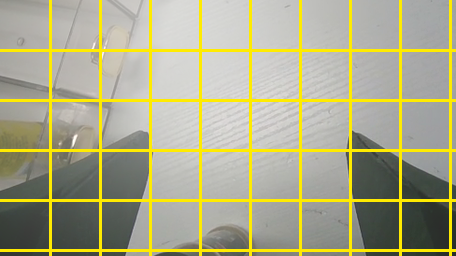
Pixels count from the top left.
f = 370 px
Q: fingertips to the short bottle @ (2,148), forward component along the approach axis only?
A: Looks like 1.6 inches.
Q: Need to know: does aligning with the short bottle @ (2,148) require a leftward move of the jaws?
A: Yes.
